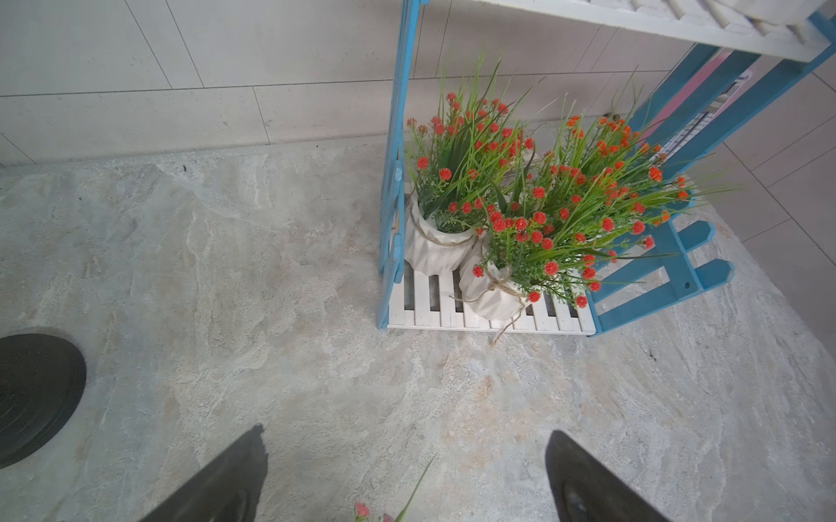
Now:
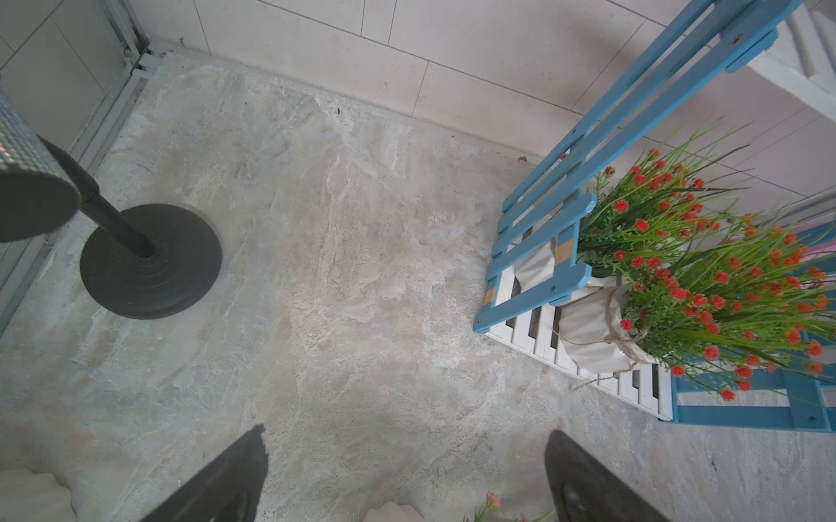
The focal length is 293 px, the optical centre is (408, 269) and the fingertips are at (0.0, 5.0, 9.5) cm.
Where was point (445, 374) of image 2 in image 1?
[358, 384]
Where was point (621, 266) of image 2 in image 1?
[457, 217]
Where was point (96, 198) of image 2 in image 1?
out of view
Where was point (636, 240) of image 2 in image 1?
[455, 188]
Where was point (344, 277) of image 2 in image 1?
[227, 331]
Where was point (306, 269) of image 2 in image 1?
[183, 340]
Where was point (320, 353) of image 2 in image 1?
[217, 419]
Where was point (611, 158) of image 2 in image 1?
[399, 119]
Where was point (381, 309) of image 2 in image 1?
[274, 347]
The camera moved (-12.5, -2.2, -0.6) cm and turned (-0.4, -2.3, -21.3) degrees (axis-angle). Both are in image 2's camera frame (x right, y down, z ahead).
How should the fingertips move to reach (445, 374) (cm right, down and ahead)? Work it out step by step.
Same point in image 1: (358, 384)
Lens distortion: small
Corrected for the turn = (358, 384) rotated by (0.4, 2.3, 21.3) degrees = (332, 357)
Shift in x = 332 − 445 = -113 px
Pixels from centre = 332 − 408 = -76 px
Depth = (focal length × move right − pixels from centre × move ahead) ÷ shift = (293 × (-12.5) − (-76) × (-0.6)) ÷ (-113) = (-3662.5 − 45.6) ÷ (-113) = -3708.1 ÷ (-113) = 32.8 cm
Right of the camera ≈ 4.2 cm
Down from the camera ≈ 11.0 cm
From the fingertips = (right, down, depth) − fingertips = (4.2, 11.0, 32.8) − (0.0, 5.0, 9.5) = (4.2, 6.0, 23.3) cm
Between the fingers? no
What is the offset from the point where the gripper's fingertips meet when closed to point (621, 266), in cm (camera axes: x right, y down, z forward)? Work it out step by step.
Same point in image 1: (457, 217)
Lens distortion: small
Corrected for the turn = (457, 217) rotated by (0.4, 2.3, 21.3) degrees = (485, 238)
Shift in x = 485 − 621 = -136 px
Pixels from centre = 485 − 408 = 77 px
Depth = (focal length × move right − pixels from centre × move ahead) ÷ shift = (293 × (-12.5) − 77 × (-0.6)) ÷ (-136) = (-3662.5 − (-46.2)) ÷ (-136) = -3616.3 ÷ (-136) = 26.6 cm
Right of the camera = (x − centre x) × depth ÷ focal length = (621 − 408) × 26.6 ÷ 293 = 19.3 cm
Down from the camera = (y − centre y) × depth ÷ focal length = (266 − 269) × 26.6 ÷ 293 = -0.3 cm
From the fingertips = (right, down, depth) − fingertips = (19.3, -0.3, 26.6) − (0.0, 5.0, 9.5) = (19.3, -5.3, 17.1) cm
Between the fingers? no
